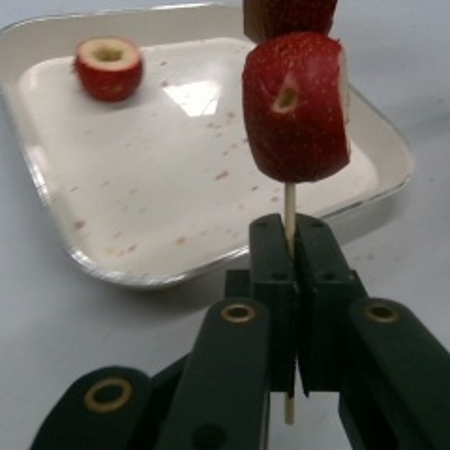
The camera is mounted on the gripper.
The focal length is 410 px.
<question>If the photo were rotated a quarter turn counterclockwise, would the white tray located at (154,188) end up nearer the top or bottom?
(a) top (b) bottom</question>
<answer>(b)</answer>
<question>If this photo were rotated 180 degrees, would the white tray located at (154,188) end up left of centre?
(a) yes (b) no</question>
<answer>(b)</answer>
